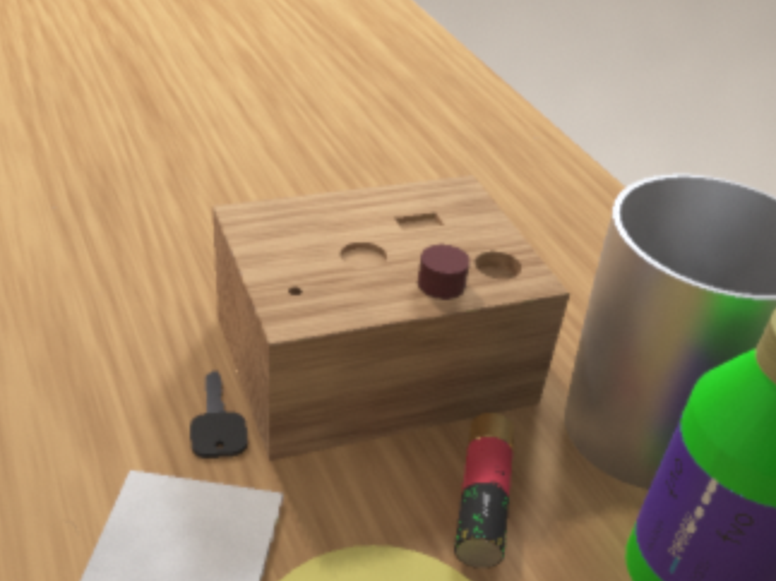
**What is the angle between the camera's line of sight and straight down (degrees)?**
53°

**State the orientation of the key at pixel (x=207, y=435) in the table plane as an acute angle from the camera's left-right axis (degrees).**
80°

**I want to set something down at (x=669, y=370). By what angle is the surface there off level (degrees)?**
88°

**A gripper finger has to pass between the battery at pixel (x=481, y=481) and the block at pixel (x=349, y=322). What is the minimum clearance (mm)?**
11 mm

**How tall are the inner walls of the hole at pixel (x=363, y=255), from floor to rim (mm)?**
3 mm

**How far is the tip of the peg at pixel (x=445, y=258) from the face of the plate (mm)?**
13 mm

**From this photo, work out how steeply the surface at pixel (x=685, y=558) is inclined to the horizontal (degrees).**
90°

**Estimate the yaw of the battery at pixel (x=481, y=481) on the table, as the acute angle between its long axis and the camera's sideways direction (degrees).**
81°

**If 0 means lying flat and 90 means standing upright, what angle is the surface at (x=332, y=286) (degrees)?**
0°

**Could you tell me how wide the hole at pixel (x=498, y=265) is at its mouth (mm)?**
20 mm

